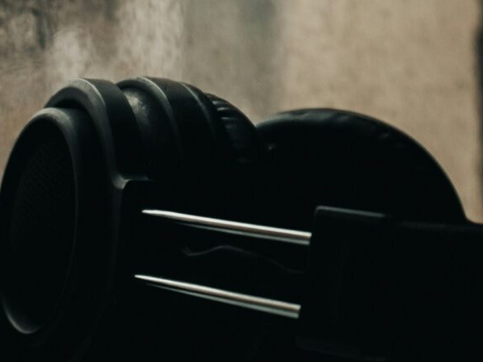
Okay, and how long is the perforated mesh screen?
=> 0.054 m.
What is the depth value of the ear cup cushion at column 350, row 184?
=> 0.355 m.
